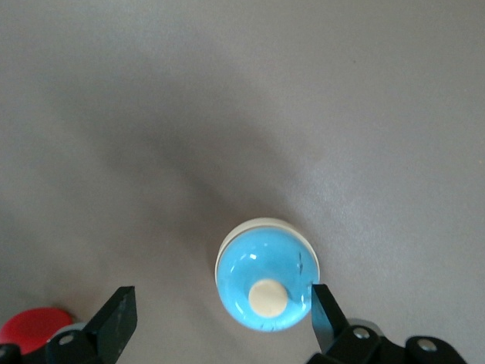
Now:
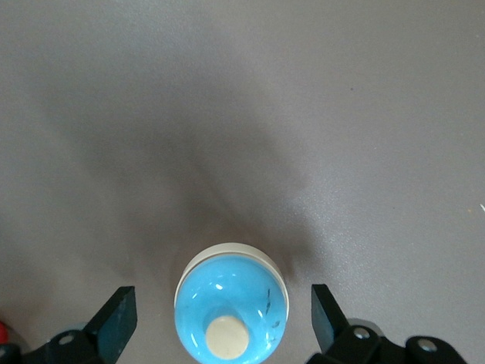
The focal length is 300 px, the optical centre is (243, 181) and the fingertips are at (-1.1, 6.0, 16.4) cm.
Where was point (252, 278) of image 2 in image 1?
[282, 245]
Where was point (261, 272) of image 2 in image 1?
[289, 239]
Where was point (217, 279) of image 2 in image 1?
[251, 250]
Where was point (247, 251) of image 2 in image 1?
[275, 223]
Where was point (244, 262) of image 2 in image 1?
[272, 233]
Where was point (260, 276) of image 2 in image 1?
[289, 243]
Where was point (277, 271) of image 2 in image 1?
[304, 237]
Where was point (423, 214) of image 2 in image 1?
[436, 171]
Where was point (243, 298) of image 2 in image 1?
[277, 263]
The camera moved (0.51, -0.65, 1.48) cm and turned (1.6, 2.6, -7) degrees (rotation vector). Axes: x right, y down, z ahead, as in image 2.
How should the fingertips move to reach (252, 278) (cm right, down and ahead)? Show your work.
Same point in image 1: (282, 245)
Lens distortion: small
Corrected for the turn = (282, 245) rotated by (-1.6, -2.6, 7) degrees = (260, 257)
Parallax in y = 257 - 278 = -21 px
Pixels from centre = 257 - 181 = 76 px
Depth = (focal length * move down - pixels from centre * move ahead) / parallax = (300 * (-0.65) - 76 * 1.48) / (-21) = (-195 - 112.48) / (-21) = -307.48 / (-21) = 14.6 cm
Right of the camera = (x - centre x) * depth / focal length = (252 - 243) * 14.6 / 300 = 0.4 cm
Down from the camera = (y - centre y) * depth / focal length = (278 - 181) * 14.6 / 300 = 4.7 cm
Offset = (right, down, depth) - fingertips = (0.4, 4.7, 14.6) - (-1.1, 6.0, 16.4) = (1.5, -1.3, -1.8) cm
Between the fingers? maybe
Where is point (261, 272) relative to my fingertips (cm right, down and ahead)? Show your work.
Same point in image 1: (289, 239)
Lens distortion: small
Corrected for the turn = (289, 239) rotated by (-1.6, -2.6, 7) degrees = (268, 252)
Parallax in y = 252 - 272 = -20 px
Pixels from centre = 252 - 181 = 71 px
Depth = (focal length * move down - pixels from centre * move ahead) / parallax = (300 * (-0.65) - 71 * 1.48) / (-20) = (-195 - 105.08) / (-20) = -300.08 / (-20) = 15.0 cm
Right of the camera = (x - centre x) * depth / focal length = (261 - 243) * 15.0 / 300 = 0.9 cm
Down from the camera = (y - centre y) * depth / focal length = (272 - 181) * 15.0 / 300 = 4.5 cm
Offset = (right, down, depth) - fingertips = (0.9, 4.5, 15.0) - (-1.1, 6.0, 16.4) = (2.0, -1.5, -1.4) cm
Between the fingers? maybe
